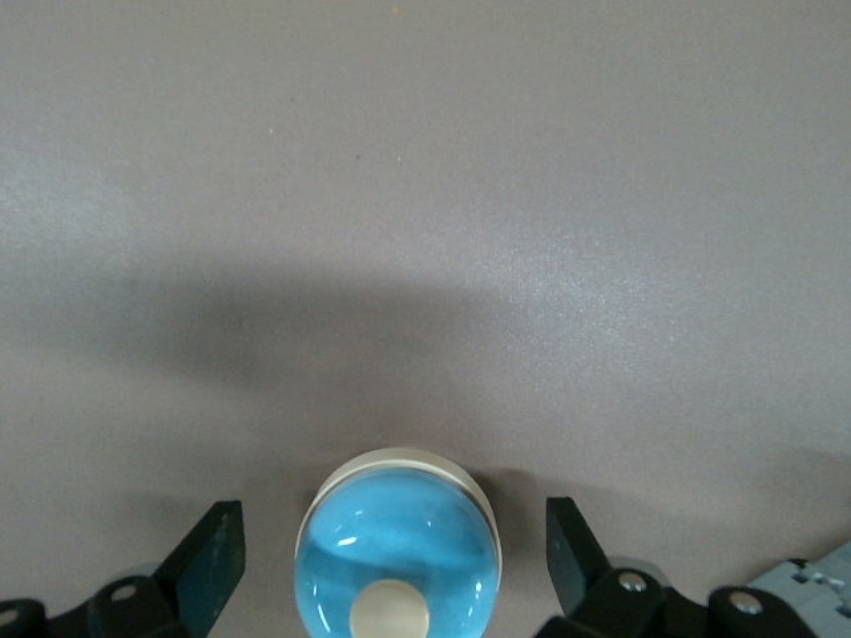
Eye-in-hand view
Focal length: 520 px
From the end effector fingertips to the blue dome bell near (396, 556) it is 1.2 in.
